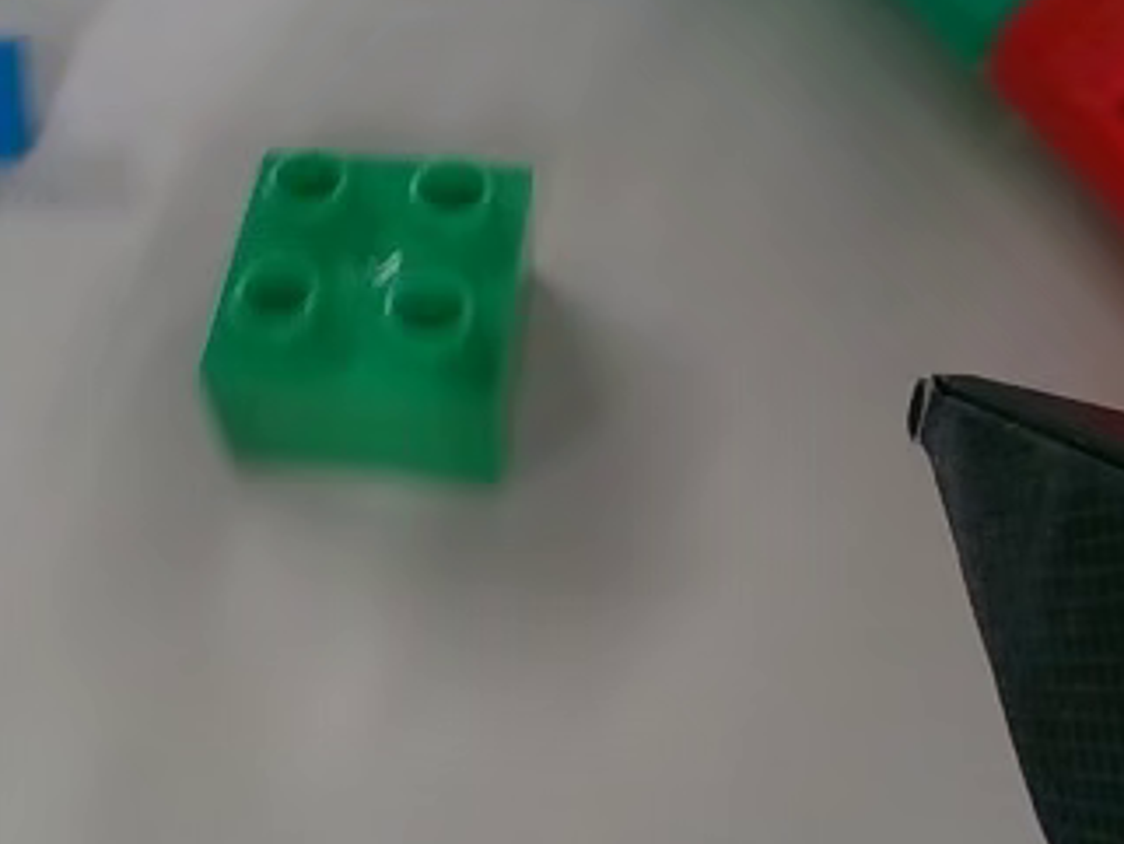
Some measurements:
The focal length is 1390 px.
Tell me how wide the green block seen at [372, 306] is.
Around 3.0 centimeters.
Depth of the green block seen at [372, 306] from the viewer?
Around 14.0 centimeters.
